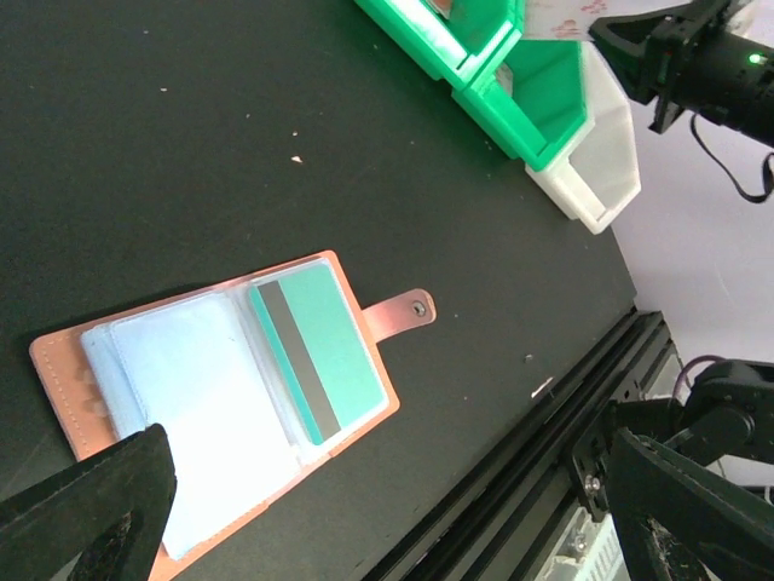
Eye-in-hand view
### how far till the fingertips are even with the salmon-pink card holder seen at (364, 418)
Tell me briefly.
Approx. 5.3 inches.

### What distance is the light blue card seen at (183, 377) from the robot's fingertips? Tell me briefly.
5.3 inches away.

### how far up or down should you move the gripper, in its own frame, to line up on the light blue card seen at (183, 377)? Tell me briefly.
Go 1.8 inches down.

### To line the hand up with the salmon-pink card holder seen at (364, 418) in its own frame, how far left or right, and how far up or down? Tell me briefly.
Go 0.6 inches left and 4.0 inches down.

